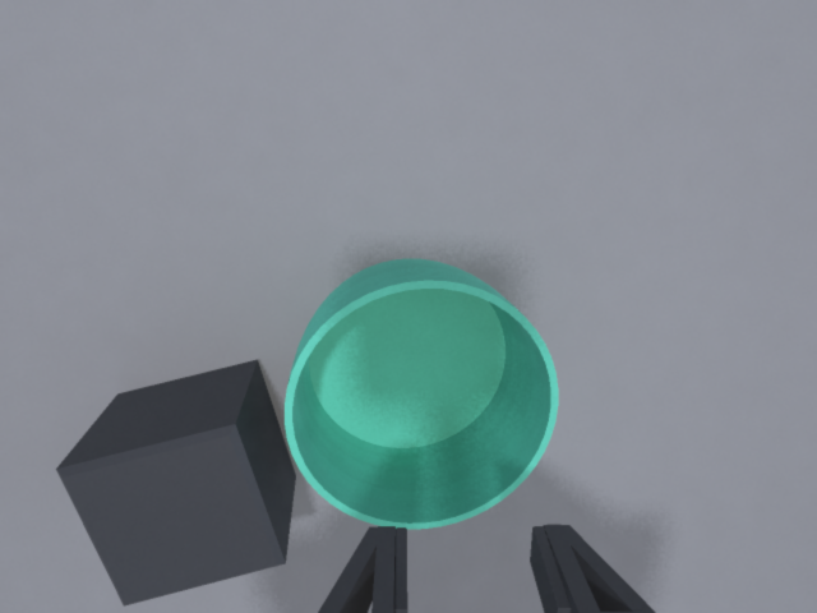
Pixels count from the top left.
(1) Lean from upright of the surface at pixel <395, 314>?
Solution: 90 degrees
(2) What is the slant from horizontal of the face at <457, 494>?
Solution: 89 degrees
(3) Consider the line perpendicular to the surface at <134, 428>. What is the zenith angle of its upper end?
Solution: 90 degrees
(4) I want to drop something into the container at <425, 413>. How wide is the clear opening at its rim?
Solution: 57 mm
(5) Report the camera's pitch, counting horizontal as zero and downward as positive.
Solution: 71 degrees
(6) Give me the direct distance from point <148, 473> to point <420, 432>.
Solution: 71 mm
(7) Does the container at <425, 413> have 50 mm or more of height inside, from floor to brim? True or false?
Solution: false
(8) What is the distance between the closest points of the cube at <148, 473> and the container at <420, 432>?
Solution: 8 mm
